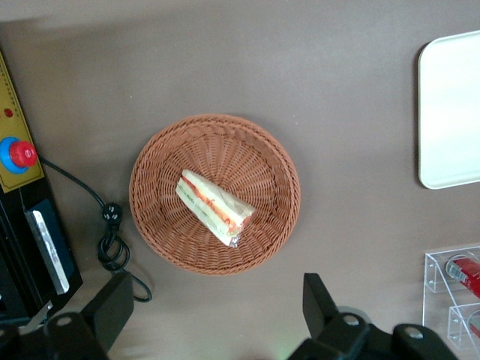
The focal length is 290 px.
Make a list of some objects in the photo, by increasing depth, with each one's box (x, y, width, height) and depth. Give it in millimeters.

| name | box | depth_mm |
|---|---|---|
| wrapped sandwich | [176, 170, 79, 78] | 450 |
| white tray | [418, 31, 62, 158] | 498 |
| brown wicker basket | [130, 114, 170, 160] | 519 |
| clear acrylic rack | [422, 245, 58, 115] | 646 |

